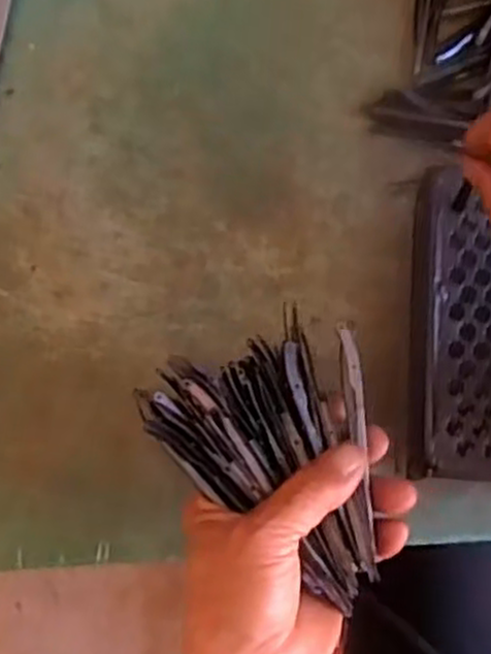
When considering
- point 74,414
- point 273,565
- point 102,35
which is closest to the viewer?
point 273,565

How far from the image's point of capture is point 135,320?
0.462 meters

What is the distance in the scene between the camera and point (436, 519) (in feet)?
1.396

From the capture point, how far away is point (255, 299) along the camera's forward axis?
456 millimetres

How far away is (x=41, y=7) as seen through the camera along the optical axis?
50.9 cm

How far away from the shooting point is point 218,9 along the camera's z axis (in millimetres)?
496

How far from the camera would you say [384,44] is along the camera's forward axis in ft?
1.569

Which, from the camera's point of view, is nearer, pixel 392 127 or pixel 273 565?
pixel 273 565

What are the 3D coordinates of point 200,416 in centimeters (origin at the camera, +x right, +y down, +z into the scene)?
(-1.8, 3.6, 32.8)

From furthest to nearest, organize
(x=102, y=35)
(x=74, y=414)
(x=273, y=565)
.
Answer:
(x=102, y=35), (x=74, y=414), (x=273, y=565)

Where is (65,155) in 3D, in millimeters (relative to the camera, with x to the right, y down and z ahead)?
(-109, -105, 487)

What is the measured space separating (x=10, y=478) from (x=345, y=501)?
0.719 feet

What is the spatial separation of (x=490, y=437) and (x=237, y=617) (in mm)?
136

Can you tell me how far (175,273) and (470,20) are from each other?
9.26 inches

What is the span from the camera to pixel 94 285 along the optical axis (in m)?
0.471

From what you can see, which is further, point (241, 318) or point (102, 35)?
point (102, 35)

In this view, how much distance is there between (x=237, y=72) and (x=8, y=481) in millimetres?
276

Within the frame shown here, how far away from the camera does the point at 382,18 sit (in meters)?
0.481

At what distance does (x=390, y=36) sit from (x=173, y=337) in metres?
0.229

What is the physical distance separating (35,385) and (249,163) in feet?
0.586

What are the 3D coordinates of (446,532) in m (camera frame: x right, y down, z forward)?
(0.109, 0.111, 0.421)

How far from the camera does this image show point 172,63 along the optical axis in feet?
1.608
